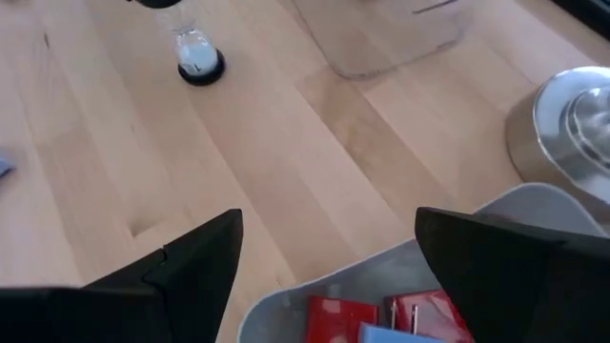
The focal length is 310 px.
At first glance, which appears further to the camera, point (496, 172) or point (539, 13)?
point (539, 13)

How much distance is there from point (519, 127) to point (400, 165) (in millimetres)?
102

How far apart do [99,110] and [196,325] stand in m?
0.30

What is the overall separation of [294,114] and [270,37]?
9.9cm

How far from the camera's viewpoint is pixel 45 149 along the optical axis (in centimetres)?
28.3

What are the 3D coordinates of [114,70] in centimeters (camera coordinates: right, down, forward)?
(-19.4, -10.2, 31.6)

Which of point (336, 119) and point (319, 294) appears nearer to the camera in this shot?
point (319, 294)

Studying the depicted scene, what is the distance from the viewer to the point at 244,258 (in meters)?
0.24

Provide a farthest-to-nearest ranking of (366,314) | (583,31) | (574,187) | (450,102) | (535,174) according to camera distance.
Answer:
(583,31) > (450,102) > (535,174) > (574,187) > (366,314)

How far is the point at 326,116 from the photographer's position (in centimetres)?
28.7

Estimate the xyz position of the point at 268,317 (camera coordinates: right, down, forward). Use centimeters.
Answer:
(-1.9, 8.0, 16.6)

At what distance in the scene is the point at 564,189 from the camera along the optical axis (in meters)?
0.23

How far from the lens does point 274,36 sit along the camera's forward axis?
1.069ft

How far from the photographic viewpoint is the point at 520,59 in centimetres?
30.5

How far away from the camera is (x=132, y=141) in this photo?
28.3cm

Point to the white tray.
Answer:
[381,262]

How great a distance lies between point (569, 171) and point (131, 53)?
407 mm

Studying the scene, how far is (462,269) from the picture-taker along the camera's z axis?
0.266 ft
